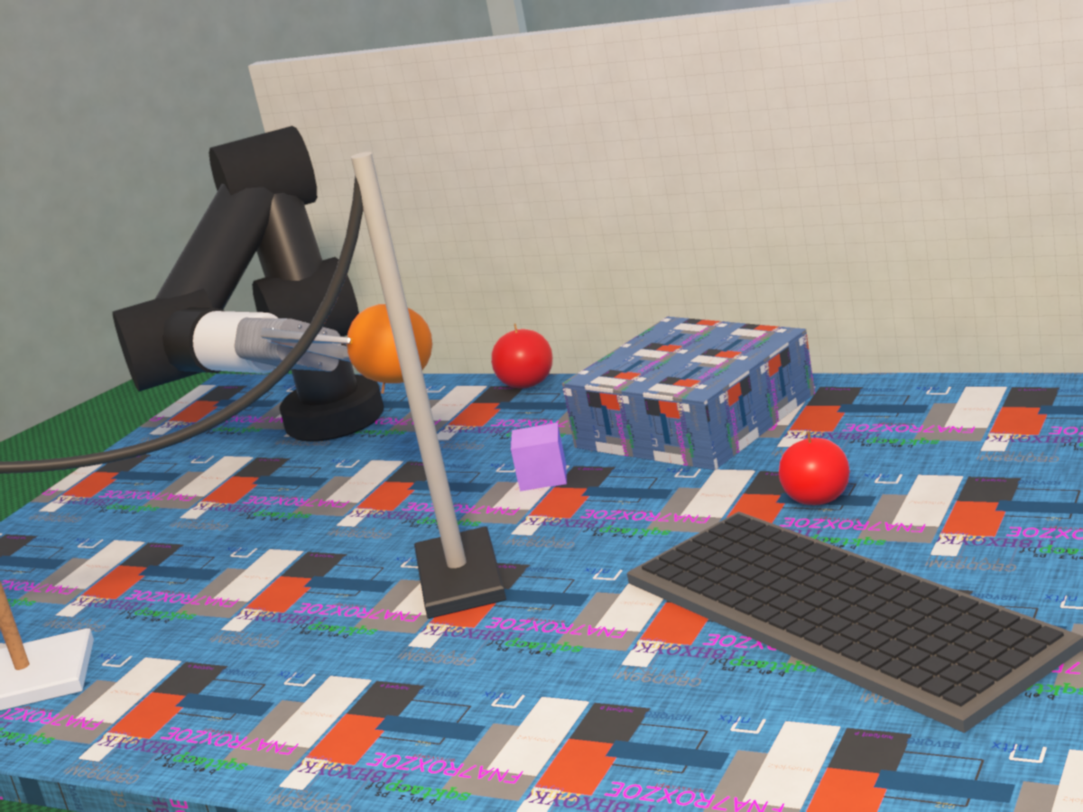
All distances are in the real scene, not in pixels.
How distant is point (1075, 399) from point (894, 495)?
0.786ft

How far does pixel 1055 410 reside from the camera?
1558mm

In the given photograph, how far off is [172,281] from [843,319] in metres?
0.78

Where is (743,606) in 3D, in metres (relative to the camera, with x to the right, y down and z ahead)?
(0.157, 0.157, 1.301)

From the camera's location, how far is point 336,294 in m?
1.36

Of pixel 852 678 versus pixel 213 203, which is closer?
pixel 852 678

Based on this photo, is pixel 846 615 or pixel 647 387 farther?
pixel 647 387

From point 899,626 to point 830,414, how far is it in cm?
44.3

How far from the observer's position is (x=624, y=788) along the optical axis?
114.0 centimetres

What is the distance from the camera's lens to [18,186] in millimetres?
4190

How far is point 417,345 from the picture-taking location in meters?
1.51

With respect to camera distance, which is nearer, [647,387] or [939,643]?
[939,643]

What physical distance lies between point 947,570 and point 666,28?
2.748 ft

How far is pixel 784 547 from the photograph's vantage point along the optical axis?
1.38 metres

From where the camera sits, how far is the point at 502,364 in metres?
1.84

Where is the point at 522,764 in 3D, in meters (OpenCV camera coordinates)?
(-0.013, 0.256, 1.189)

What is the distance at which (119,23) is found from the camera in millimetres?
4348
